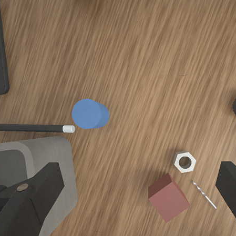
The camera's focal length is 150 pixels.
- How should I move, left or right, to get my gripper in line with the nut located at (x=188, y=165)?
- Right, judging by the image.
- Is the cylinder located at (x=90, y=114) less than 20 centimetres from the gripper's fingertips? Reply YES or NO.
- YES
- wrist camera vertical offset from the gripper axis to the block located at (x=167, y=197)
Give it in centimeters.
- About 8.6 centimetres down.
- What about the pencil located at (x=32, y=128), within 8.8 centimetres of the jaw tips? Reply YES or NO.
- NO
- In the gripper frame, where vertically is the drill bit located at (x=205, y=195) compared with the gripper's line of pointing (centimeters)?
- Go 10.7 centimetres down.
